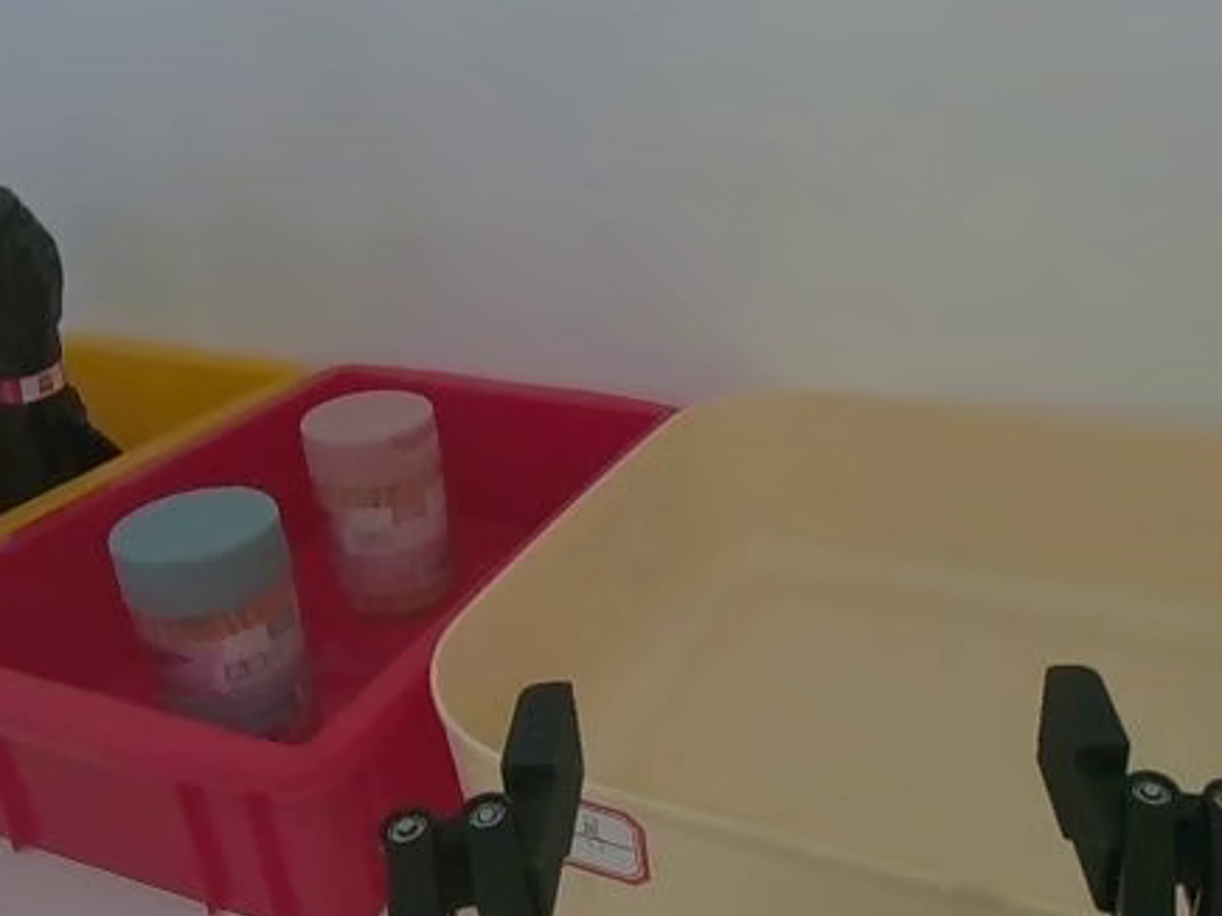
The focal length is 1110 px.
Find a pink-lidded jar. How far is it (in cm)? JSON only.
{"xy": [372, 442], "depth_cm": 40.7}
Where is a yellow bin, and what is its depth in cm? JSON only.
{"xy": [153, 394], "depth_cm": 52.9}
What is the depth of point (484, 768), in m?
0.256
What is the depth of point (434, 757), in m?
0.312
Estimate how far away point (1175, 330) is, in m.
0.404
